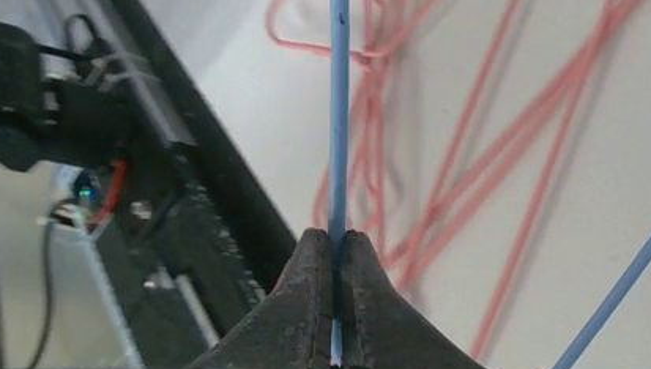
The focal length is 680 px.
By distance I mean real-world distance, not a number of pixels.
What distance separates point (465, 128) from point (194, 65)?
0.242 metres

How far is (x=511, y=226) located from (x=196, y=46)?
0.293 metres

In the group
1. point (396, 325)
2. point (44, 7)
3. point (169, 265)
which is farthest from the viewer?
point (44, 7)

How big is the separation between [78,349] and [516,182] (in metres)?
0.383

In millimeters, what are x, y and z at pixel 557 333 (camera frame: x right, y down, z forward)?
(108, 69, 313)

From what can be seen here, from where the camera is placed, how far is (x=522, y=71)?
0.344 metres

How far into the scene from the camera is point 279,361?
0.079 metres

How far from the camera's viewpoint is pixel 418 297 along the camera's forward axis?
1.191ft

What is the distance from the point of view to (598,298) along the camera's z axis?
0.304m

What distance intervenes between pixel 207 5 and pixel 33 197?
0.259 m

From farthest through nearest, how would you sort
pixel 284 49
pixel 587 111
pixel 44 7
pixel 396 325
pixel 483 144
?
pixel 44 7 → pixel 284 49 → pixel 483 144 → pixel 587 111 → pixel 396 325

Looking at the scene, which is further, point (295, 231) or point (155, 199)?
point (155, 199)

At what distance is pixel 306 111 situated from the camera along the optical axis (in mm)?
436

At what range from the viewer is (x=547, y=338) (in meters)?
0.315

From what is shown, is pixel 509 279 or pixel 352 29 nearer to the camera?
pixel 509 279

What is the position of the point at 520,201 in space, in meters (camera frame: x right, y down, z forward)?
(0.097, 0.008, 0.334)

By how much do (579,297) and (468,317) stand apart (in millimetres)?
57

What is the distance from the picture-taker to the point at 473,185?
0.352m

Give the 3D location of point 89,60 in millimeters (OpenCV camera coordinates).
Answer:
(-199, -105, 576)

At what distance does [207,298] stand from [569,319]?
0.805 ft

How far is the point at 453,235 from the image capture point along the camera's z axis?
1.166 feet

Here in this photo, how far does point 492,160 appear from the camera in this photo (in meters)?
0.347

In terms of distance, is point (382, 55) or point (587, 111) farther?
point (382, 55)
